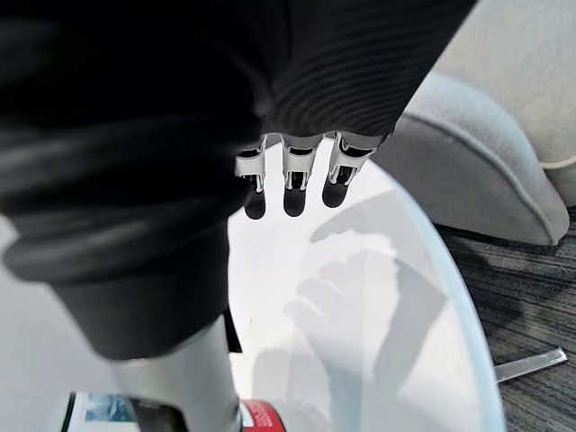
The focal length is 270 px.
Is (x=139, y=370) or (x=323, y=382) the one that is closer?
(x=139, y=370)

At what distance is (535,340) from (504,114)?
45.8 centimetres

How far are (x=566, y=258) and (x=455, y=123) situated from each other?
1.561 feet

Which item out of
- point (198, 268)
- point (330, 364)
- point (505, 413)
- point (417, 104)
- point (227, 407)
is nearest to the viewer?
point (198, 268)

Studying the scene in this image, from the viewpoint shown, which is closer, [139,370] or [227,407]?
[139,370]

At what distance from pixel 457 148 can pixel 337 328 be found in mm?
197

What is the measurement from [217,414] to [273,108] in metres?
0.087

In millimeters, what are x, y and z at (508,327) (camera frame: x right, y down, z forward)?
(446, 194, 526)

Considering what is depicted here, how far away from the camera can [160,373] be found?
0.066 metres

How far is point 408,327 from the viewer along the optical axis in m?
0.133

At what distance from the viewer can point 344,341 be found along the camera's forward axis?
0.567 feet

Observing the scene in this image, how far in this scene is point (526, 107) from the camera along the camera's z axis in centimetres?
26.8

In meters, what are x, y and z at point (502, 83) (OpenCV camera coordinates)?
(0.234, -0.152, 0.283)

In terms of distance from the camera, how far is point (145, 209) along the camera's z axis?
0.163 ft

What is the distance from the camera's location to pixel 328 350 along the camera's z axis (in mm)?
184

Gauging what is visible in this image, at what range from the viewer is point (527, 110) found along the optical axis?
0.268m

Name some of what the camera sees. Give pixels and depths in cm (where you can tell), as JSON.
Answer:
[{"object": "red cap", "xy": [263, 415]}, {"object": "tabletop", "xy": [388, 324], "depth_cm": 14.5}]

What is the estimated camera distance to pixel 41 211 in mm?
46
